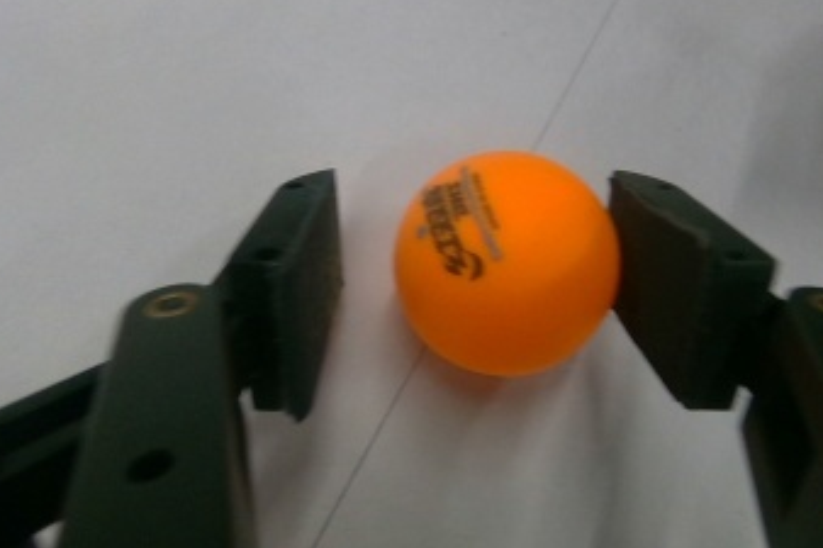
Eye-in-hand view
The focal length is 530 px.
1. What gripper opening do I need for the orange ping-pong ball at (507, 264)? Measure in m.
0.036
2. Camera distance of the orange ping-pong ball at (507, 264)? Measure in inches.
3.1
